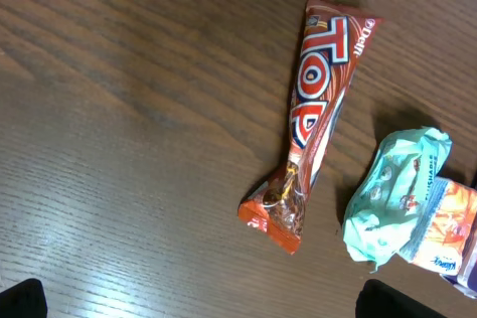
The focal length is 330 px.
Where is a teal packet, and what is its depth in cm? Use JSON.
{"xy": [386, 204], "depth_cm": 24.2}
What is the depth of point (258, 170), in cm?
25.5
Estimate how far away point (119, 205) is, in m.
0.242
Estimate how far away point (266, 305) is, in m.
0.282
